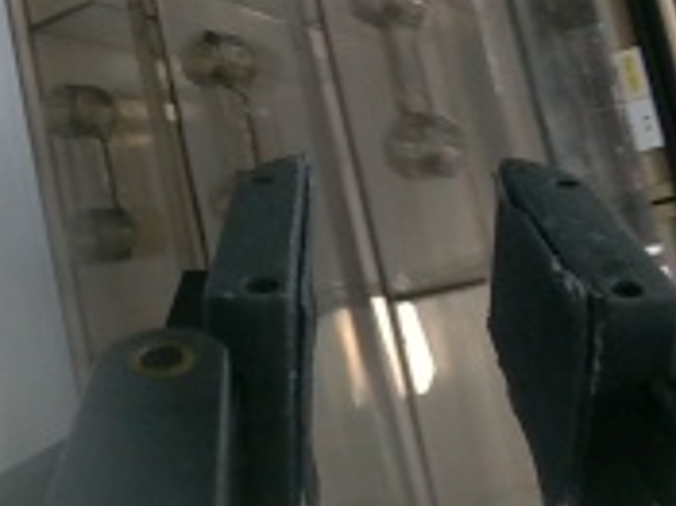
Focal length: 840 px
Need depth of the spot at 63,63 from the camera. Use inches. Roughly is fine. 7
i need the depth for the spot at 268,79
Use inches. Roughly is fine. 6
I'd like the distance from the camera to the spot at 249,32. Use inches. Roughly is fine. 6
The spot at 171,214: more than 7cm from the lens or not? yes
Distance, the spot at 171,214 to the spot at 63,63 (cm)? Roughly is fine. 4
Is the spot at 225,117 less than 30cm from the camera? yes
